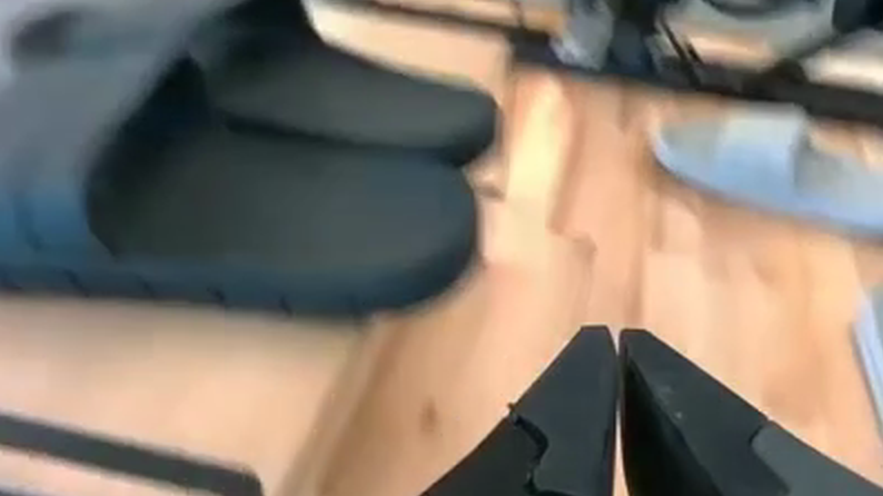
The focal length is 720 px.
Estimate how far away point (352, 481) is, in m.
0.406
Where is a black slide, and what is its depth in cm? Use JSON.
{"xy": [290, 83], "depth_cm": 39.3}
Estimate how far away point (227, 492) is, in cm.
21.5
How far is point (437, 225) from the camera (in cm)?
31.2
